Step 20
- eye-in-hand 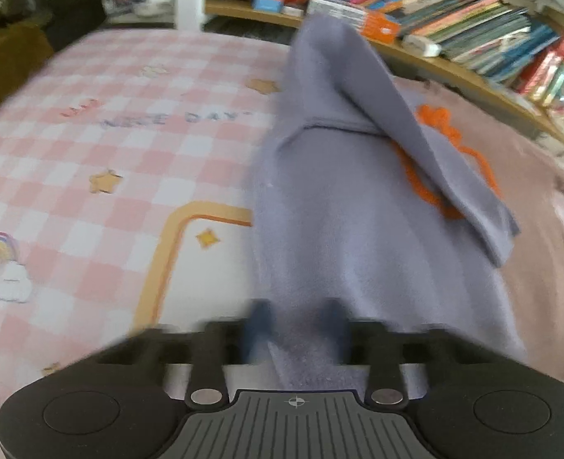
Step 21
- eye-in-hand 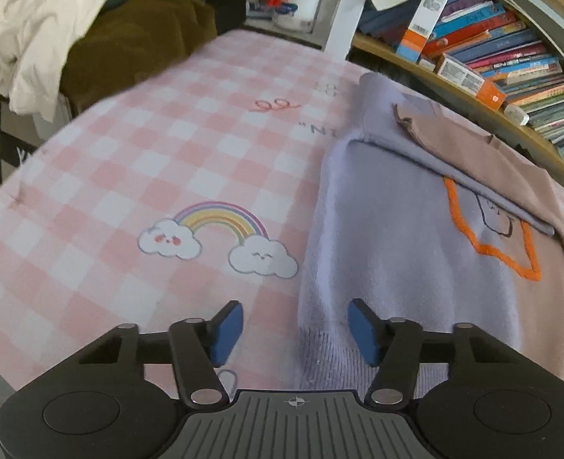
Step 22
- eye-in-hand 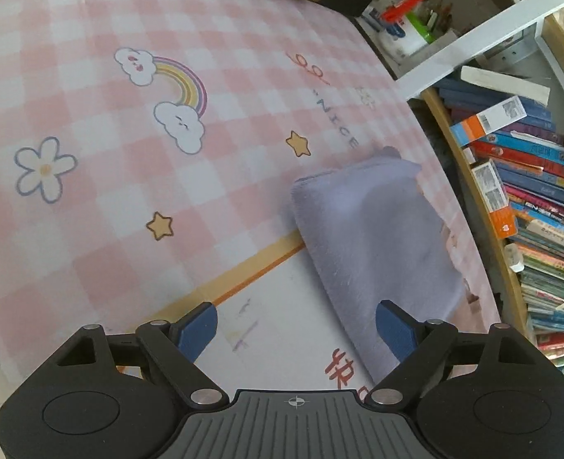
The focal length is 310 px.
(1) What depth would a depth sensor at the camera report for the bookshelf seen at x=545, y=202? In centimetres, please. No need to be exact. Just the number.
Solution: 42
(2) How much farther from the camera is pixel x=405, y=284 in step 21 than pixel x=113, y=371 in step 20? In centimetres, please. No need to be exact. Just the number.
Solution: 13
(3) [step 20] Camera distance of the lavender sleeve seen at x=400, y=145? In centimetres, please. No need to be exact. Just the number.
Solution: 25
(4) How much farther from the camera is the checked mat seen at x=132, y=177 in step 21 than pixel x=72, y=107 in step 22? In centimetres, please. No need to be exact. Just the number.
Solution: 7
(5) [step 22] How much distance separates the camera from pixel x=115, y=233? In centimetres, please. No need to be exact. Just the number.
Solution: 15
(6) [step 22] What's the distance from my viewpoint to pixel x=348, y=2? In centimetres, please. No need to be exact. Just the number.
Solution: 46
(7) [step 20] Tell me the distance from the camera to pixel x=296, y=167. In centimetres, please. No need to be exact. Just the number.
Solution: 23
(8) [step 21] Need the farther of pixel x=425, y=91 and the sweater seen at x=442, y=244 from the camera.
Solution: pixel x=425, y=91
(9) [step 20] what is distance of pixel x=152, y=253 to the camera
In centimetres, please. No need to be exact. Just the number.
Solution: 18
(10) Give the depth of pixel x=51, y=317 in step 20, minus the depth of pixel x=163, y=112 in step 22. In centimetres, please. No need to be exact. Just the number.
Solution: -5
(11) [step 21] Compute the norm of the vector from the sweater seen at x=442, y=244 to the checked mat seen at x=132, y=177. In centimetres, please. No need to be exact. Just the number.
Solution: 25
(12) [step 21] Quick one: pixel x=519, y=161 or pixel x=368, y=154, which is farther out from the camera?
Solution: pixel x=519, y=161
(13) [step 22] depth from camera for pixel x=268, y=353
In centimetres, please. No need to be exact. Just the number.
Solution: 18
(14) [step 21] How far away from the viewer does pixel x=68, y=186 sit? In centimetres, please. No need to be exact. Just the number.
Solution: 20
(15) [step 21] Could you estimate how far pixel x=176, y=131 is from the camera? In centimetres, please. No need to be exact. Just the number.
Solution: 26
